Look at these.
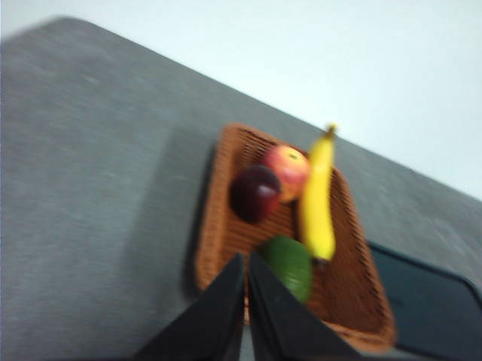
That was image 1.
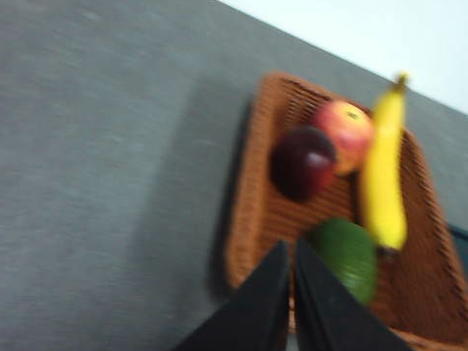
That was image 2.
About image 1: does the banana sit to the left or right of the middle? right
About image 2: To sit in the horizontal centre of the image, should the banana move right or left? left
